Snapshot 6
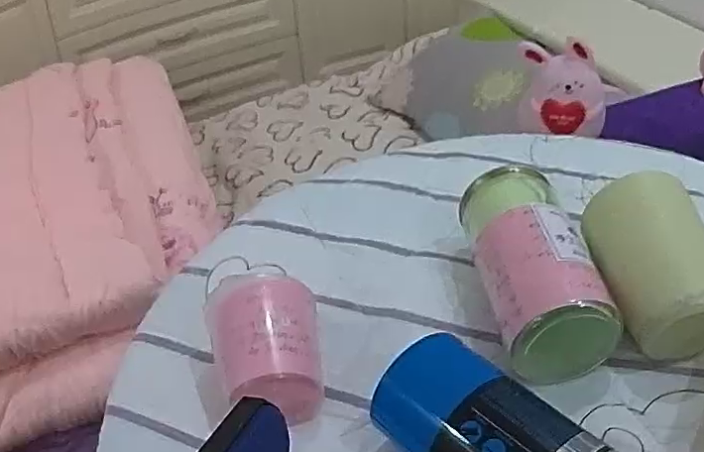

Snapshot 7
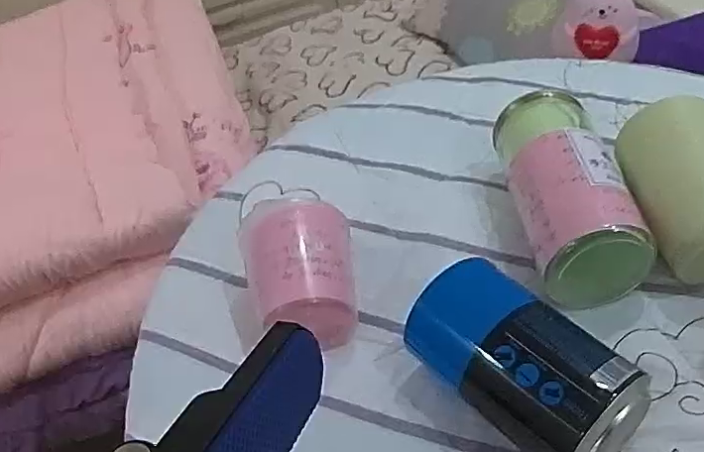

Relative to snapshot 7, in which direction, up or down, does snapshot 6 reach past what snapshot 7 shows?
Up

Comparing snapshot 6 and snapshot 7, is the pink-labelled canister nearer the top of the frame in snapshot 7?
Yes

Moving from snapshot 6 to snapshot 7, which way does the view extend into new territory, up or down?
Down

